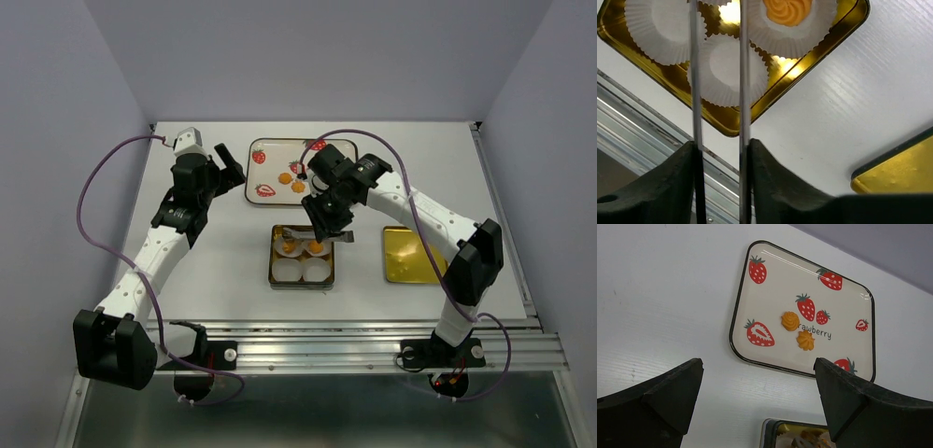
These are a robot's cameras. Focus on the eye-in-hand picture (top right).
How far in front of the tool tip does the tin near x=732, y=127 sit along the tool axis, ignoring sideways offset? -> 8.4 cm
